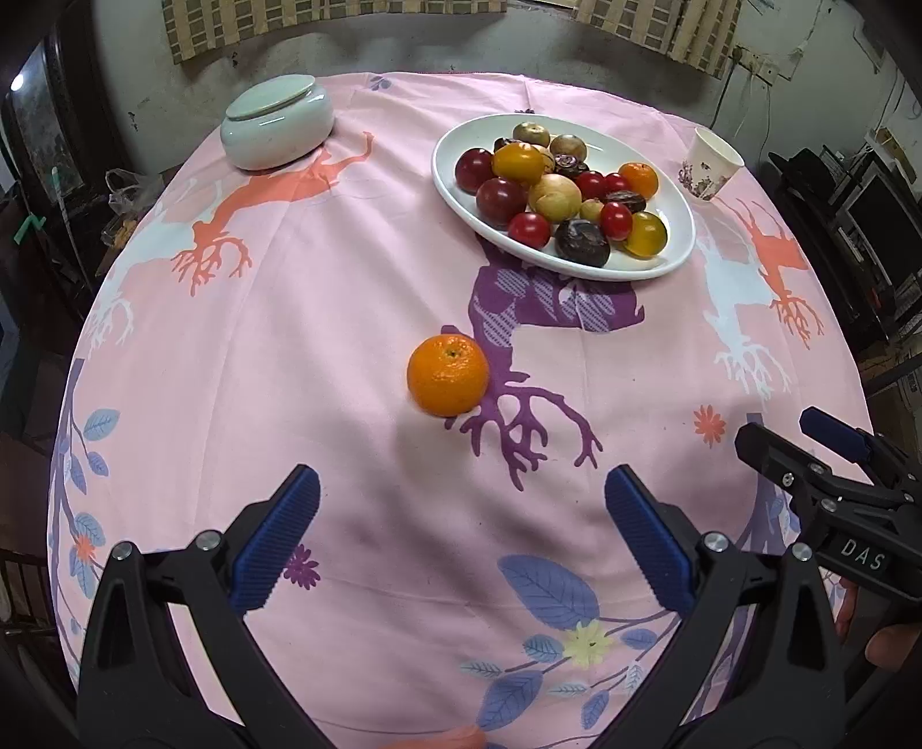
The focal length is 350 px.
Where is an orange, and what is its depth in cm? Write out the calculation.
Pixel: (446, 370)
Edge pixels: (448, 334), (448, 416)
Size in pixels = 416 - 334 = 82 px
True size: about 4.5 cm
Distance = focal length * true size / size in pixels = 350 * 4.5 / 82 = 19.2 cm
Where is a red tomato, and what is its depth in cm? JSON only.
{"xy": [529, 230], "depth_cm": 23.8}
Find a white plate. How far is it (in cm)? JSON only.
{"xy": [475, 133], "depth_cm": 31.3}
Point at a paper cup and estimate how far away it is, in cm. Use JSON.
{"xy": [709, 165], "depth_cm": 28.0}
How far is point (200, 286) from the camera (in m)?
0.236
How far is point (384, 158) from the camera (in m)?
0.311
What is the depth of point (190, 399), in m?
0.197
